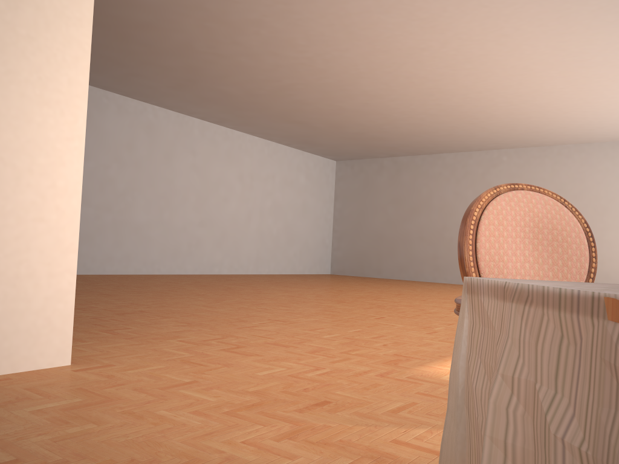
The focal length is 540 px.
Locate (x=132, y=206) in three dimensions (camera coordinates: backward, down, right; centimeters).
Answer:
(-1226, -72, -404)

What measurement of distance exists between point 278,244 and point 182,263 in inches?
149

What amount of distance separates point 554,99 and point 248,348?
9304mm

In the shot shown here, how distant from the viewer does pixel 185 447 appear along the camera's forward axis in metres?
1.88

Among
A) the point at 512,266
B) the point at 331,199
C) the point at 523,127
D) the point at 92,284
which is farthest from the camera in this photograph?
the point at 331,199

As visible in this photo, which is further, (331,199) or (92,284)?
(331,199)

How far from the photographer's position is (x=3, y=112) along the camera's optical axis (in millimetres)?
2712

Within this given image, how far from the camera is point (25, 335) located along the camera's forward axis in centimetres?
283

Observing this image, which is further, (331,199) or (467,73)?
(331,199)

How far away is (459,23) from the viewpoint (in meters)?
7.46

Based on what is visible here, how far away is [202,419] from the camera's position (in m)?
2.19

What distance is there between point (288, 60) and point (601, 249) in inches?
386

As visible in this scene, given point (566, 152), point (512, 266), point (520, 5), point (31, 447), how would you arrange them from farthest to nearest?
point (566, 152) → point (520, 5) → point (31, 447) → point (512, 266)

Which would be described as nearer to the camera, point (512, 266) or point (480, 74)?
point (512, 266)

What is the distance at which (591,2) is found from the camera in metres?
6.65

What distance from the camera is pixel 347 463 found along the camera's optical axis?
1810 mm

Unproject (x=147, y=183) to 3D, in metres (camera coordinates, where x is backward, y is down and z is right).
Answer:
(-12.57, -1.28, -3.79)

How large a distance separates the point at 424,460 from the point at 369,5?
645cm

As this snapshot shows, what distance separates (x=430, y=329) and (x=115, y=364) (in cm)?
327

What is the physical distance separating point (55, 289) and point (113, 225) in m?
9.41

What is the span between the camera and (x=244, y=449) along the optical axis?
74.3 inches

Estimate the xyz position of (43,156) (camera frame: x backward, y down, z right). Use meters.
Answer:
(-2.88, -0.44, -1.43)

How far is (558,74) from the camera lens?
30.2 ft
